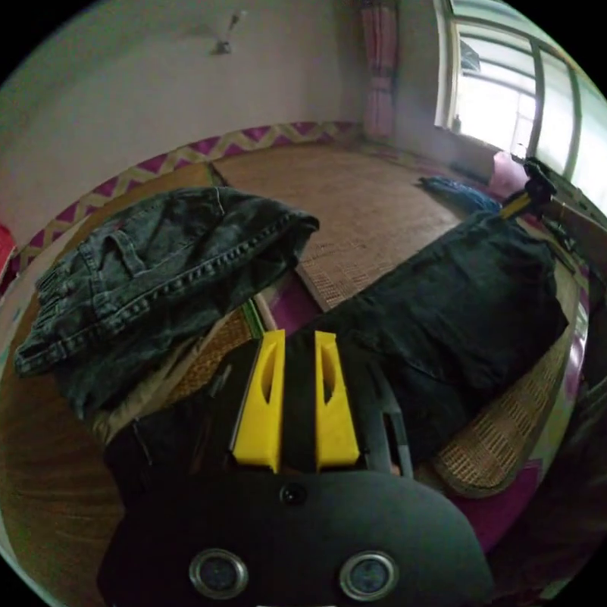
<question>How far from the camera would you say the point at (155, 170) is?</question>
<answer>About 139.8 cm</answer>
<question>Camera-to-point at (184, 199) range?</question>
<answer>About 37.9 cm</answer>
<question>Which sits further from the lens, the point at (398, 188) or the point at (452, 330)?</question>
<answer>The point at (398, 188)</answer>
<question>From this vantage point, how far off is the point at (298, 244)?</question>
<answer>About 34.1 cm</answer>
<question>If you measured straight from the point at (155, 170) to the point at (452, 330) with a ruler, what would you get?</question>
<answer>About 222.5 cm</answer>
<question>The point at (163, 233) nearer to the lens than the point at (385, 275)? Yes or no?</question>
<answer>Yes</answer>
